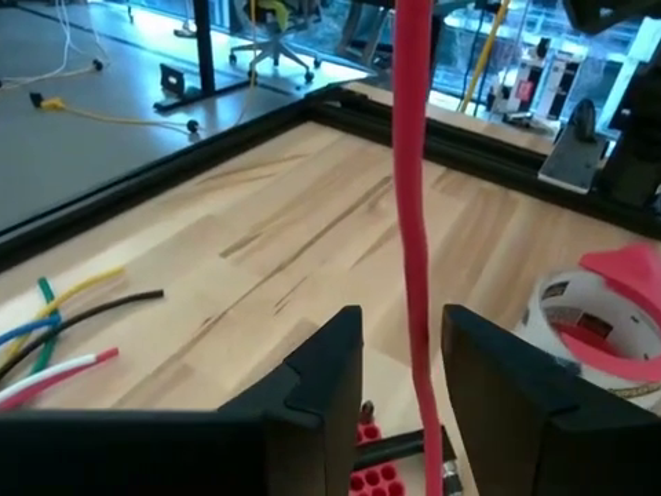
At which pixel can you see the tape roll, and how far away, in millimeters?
(610, 324), 279 millimeters

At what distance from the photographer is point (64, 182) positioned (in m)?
1.903

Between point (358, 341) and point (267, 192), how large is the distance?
341mm

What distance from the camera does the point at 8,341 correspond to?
254mm

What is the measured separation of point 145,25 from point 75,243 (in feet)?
14.215

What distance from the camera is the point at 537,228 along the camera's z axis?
1.336ft

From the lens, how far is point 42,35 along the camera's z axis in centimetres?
348.5

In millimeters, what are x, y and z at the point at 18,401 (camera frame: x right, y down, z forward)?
(-153, 75, 224)

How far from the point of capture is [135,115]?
249.8 centimetres

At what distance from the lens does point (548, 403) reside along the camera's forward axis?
5.8cm

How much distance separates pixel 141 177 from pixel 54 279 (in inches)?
4.66

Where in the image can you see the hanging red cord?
[411, 207]

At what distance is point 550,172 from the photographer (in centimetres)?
44.6

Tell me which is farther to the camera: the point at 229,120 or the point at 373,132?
the point at 229,120

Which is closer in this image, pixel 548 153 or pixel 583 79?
pixel 548 153

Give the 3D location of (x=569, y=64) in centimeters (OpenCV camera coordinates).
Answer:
(140.9, -108.3, 254.7)

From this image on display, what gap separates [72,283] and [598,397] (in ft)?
1.045

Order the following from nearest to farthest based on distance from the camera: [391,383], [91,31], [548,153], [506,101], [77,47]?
[391,383]
[548,153]
[506,101]
[77,47]
[91,31]

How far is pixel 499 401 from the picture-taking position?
6.9cm
